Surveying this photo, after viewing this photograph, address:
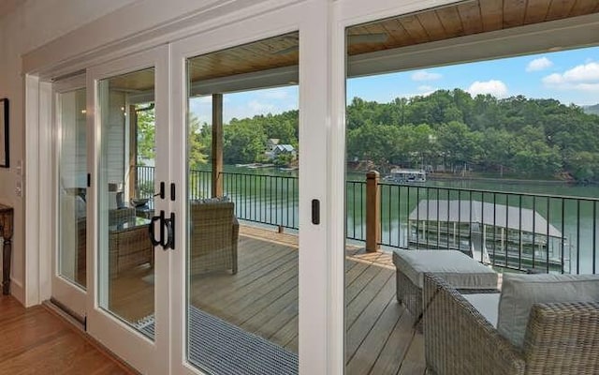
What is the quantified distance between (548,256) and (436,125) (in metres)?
0.62

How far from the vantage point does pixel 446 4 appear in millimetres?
1403

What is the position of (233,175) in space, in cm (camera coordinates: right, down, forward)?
(-36, -6, 218)

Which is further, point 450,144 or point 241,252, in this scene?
point 241,252

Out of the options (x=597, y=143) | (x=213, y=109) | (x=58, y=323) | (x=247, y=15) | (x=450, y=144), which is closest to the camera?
(x=597, y=143)

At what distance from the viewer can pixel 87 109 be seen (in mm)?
2967

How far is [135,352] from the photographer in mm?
2561

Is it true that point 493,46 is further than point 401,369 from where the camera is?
No

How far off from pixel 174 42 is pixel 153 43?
0.63ft

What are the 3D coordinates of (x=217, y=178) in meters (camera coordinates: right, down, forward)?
(-0.46, -0.05, 2.22)

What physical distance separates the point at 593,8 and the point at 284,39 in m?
1.17

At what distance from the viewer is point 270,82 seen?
75.4 inches

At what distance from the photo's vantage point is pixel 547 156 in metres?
1.34

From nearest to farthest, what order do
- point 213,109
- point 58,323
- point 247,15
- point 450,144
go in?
point 450,144 < point 247,15 < point 213,109 < point 58,323

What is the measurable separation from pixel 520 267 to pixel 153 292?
2099 millimetres

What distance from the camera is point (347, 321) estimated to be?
169 cm

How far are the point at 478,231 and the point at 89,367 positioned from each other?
2527 millimetres

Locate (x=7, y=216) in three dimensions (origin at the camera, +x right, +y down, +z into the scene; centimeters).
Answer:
(-276, 27, 375)

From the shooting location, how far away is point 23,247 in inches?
141

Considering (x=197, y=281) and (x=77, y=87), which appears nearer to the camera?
(x=197, y=281)

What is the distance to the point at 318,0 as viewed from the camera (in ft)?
5.24

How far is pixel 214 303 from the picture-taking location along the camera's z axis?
2311 mm

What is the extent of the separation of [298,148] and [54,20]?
8.52 feet
